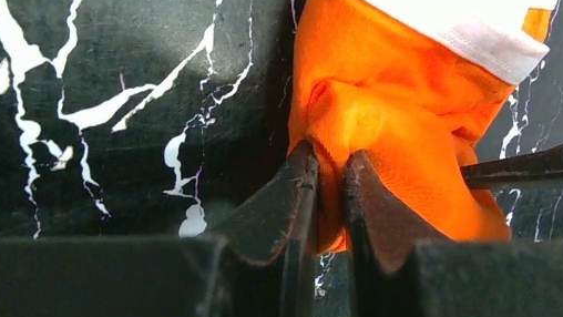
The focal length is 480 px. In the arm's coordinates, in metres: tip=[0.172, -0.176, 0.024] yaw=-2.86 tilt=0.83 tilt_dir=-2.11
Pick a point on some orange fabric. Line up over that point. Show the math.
Orange fabric: at (397, 100)
Spot straight below the gripper: (302, 139)
Offset right in the picture ≈ 0.021 m
Offset up in the picture ≈ 0.016 m
Picture right, in the arm's axes = (cos(yaw), sin(yaw)) = (cos(-2.86), sin(-2.86)) = (-0.961, -0.278)
Picture up, in the arm's axes = (-sin(yaw), cos(yaw)) = (0.278, -0.961)
Move = offset right · picture right + offset up · picture up = 0.021 · (-0.961, -0.278) + 0.016 · (0.278, -0.961) = (-0.016, -0.021) m
Target = tip + move = (0.172, -0.176) + (-0.016, -0.021) = (0.156, -0.197) m
Length of the move = √((-0.016)² + (-0.021)²) = 0.026 m
Lined up to begin with (within 0.02 m)? 0.026 ≥ 0.02, so no
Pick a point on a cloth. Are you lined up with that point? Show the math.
Cloth: at (423, 27)
Spot straight below the gripper: (302, 139)
Offset right in the picture ≈ 0.027 m
Offset up in the picture ≈ 0.038 m
Picture right, in the arm's axes = (cos(yaw), sin(yaw)) = (cos(-2.86), sin(-2.86)) = (-0.961, -0.278)
Picture up, in the arm's axes = (-sin(yaw), cos(yaw)) = (0.278, -0.961)
Move = offset right · picture right + offset up · picture up = 0.027 · (-0.961, -0.278) + 0.038 · (0.278, -0.961) = (-0.015, -0.044) m
Target = tip + move = (0.172, -0.176) + (-0.015, -0.044) = (0.157, -0.220) m
Length of the move = √((-0.015)² + (-0.044)²) = 0.046 m
Lined up (within 0.02 m)? 0.046 ≥ 0.02, so no
